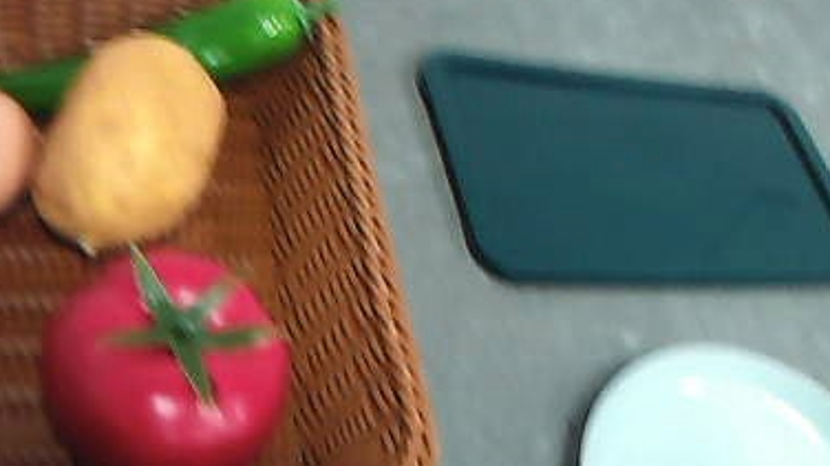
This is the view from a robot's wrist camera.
Find the green pepper and give the pixel.
(221, 40)
